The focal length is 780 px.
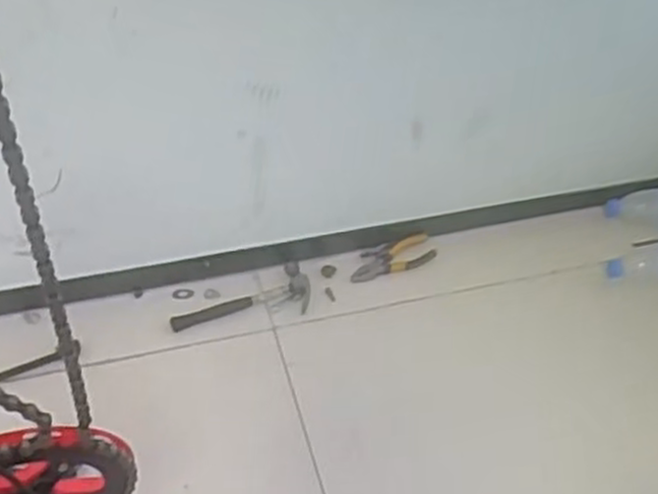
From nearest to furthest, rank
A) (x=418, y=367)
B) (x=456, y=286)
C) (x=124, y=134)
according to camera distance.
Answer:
(x=124, y=134)
(x=418, y=367)
(x=456, y=286)

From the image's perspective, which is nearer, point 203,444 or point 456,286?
point 203,444

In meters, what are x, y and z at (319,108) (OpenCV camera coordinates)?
(-0.014, -0.200, 1.138)

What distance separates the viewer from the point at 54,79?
0.97 m

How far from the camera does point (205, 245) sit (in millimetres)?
1246

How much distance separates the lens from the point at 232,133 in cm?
108.7

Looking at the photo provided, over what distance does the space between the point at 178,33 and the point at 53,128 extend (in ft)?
0.66

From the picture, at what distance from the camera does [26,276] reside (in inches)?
46.22

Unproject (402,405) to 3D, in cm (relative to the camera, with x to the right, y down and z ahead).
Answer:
(10.5, 22.7, 111.7)

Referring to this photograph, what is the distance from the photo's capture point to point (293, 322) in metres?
1.23

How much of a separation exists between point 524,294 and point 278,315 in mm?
413

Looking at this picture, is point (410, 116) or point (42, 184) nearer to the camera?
point (42, 184)

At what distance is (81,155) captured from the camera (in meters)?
1.04

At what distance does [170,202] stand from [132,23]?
295 millimetres

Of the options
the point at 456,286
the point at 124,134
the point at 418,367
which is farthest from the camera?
the point at 456,286

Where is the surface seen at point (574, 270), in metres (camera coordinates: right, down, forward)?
(0.415, 0.039, 1.314)

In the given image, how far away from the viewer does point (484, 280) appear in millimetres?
1289

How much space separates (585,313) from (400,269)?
33.1 cm

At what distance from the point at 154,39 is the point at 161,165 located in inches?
7.68

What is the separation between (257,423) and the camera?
1.11 metres

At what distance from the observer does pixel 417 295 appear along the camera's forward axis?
1270 millimetres

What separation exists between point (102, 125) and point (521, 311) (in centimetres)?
72.6

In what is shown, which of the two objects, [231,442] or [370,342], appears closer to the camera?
[231,442]
